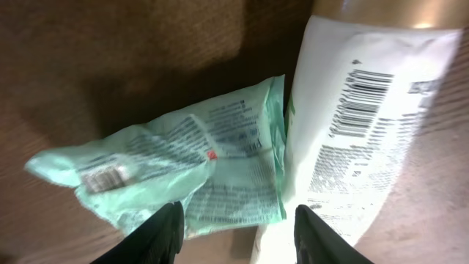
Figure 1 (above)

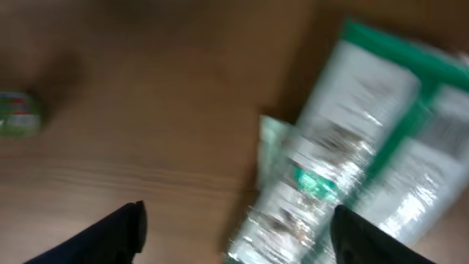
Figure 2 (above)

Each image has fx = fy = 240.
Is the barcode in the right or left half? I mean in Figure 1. right
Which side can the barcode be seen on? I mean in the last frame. right
